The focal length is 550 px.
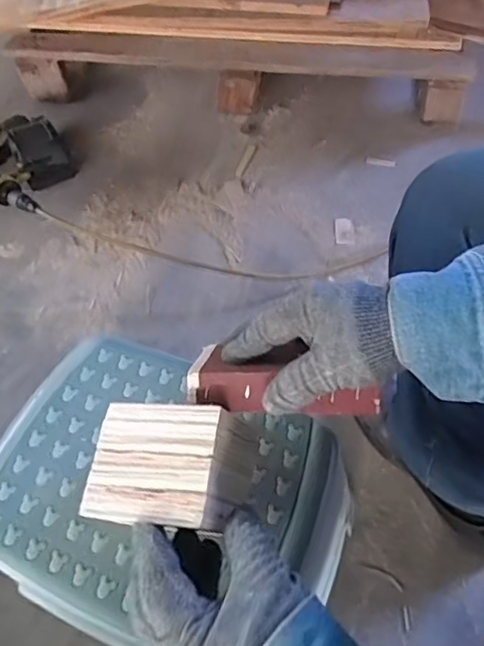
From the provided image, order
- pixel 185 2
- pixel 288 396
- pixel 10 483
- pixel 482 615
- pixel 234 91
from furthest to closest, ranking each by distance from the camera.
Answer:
1. pixel 234 91
2. pixel 185 2
3. pixel 482 615
4. pixel 10 483
5. pixel 288 396

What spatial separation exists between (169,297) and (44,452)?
440 mm

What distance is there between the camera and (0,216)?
109.5 centimetres

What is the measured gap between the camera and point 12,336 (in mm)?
990

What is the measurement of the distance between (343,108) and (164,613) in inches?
42.16

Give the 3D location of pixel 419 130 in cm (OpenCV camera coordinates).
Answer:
(40.4, -43.5, 114.6)

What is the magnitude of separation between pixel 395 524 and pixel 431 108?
2.587 feet

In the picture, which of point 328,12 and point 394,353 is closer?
point 394,353

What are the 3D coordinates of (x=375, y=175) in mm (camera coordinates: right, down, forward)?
(273, -301, 1053)

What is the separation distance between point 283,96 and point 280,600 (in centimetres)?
109.1

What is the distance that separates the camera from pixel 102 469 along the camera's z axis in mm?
439

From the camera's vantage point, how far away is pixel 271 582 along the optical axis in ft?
1.192

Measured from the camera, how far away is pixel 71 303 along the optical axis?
3.295ft

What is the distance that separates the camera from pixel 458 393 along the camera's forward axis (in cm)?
39.4

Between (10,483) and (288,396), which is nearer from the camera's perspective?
(288,396)

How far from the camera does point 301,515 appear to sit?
52.1 cm

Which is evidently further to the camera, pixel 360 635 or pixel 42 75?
pixel 42 75

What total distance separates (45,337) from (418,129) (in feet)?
2.842

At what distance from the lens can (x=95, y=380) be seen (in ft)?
1.951

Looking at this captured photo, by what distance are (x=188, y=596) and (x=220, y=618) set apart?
0.026 m

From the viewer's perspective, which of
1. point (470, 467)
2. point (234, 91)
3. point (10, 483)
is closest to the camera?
point (10, 483)

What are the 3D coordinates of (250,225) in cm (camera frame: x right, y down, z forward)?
(1.9, -19.4, 104.6)

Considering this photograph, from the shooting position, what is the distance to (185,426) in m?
0.429
